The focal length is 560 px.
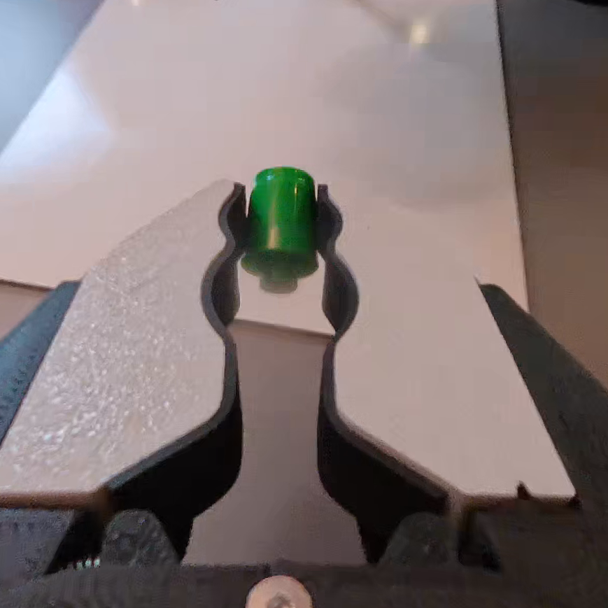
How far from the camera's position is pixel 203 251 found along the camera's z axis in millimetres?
101

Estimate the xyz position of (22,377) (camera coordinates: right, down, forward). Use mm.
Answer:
(-39, 9, 78)

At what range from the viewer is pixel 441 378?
0.265ft

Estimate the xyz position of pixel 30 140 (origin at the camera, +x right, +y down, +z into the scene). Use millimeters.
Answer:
(-129, -79, 250)

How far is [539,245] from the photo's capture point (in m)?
0.24

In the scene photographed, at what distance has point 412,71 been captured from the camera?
289mm

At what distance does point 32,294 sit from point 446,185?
7.05 inches

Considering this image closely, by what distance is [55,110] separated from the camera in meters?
0.26

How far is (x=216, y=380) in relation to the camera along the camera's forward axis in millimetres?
79

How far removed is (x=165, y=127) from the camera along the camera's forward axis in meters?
0.26

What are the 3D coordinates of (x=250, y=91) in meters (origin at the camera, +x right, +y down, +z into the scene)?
(-0.028, -0.112, 0.275)

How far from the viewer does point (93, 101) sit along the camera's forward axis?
0.27 m

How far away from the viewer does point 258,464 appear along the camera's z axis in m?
0.19
